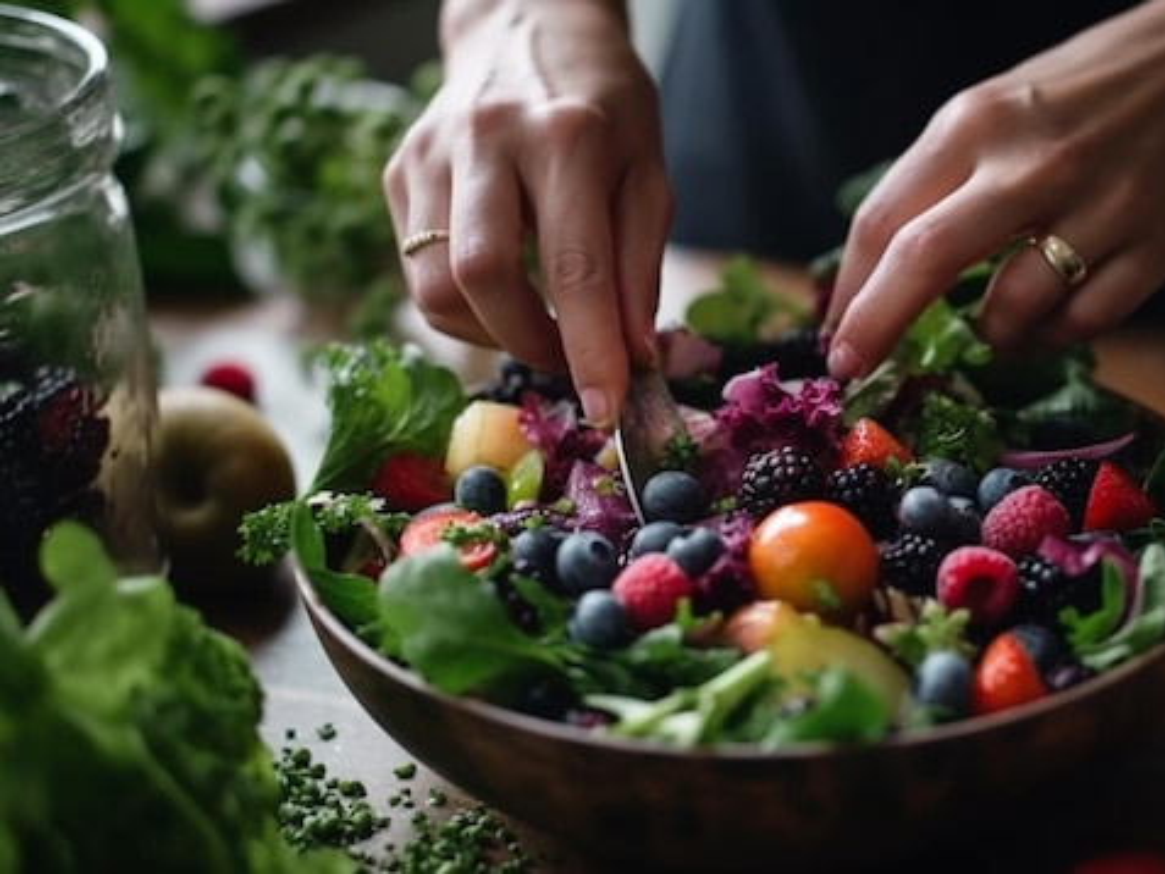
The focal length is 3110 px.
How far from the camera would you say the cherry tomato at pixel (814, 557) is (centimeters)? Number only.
79.2
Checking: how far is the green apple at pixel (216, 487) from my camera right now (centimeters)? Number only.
95.4
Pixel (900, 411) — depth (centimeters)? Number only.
90.3
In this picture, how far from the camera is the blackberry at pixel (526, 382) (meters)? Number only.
0.924
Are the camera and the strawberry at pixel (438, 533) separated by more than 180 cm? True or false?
False
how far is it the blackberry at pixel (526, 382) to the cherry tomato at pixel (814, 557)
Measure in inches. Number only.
6.4
